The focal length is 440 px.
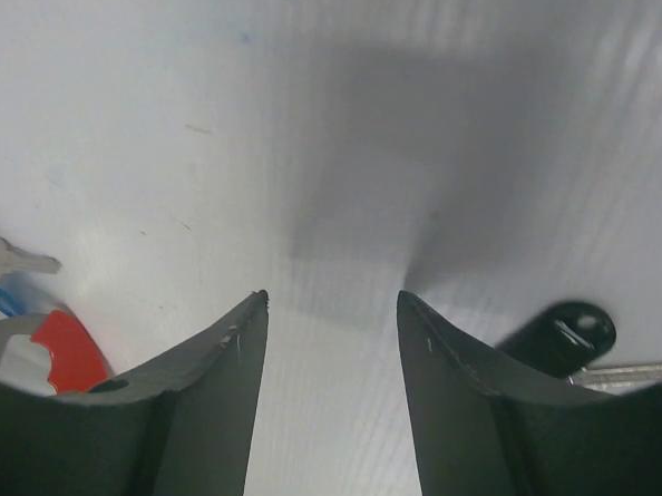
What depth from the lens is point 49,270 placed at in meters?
0.23

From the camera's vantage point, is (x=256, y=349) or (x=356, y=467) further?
(x=356, y=467)

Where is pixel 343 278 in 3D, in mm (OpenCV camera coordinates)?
(5, 11, 165)

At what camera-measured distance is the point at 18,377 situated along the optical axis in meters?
0.24

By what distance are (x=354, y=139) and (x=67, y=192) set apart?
0.14 m

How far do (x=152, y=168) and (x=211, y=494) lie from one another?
0.423 ft

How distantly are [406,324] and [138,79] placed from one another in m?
0.12

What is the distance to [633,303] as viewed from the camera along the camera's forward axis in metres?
0.13

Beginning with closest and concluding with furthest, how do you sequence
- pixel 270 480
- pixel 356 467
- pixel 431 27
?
pixel 431 27 < pixel 356 467 < pixel 270 480

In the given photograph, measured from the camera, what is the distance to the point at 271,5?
0.410 feet

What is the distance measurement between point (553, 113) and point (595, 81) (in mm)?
11

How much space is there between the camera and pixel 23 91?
0.580 feet

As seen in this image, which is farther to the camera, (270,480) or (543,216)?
(270,480)

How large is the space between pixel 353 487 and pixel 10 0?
267mm

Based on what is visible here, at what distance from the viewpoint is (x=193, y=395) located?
0.238 feet

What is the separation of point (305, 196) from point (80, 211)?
0.12 metres

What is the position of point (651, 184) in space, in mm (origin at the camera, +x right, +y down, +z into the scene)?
(84, -17, 112)

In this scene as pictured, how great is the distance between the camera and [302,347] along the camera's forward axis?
0.19 m

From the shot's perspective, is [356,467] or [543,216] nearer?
[543,216]

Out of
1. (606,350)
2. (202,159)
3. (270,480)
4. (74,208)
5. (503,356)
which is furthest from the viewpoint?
(270,480)

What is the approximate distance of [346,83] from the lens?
12.8 centimetres

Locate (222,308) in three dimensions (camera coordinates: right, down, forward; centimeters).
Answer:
(-5.0, 2.8, 20.0)

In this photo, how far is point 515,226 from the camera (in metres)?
0.13
